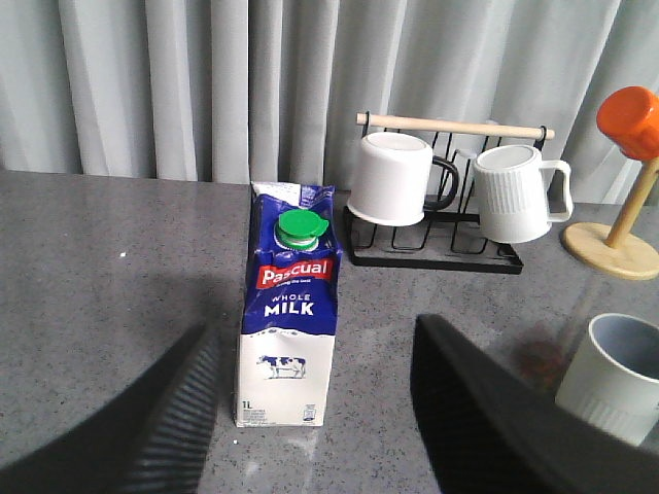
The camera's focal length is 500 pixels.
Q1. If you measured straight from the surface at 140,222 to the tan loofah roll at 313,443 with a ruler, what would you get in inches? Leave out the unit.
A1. No tan loofah roll visible

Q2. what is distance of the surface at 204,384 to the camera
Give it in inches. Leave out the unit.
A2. 4.0

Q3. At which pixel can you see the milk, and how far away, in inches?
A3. 288,319, 14.8in

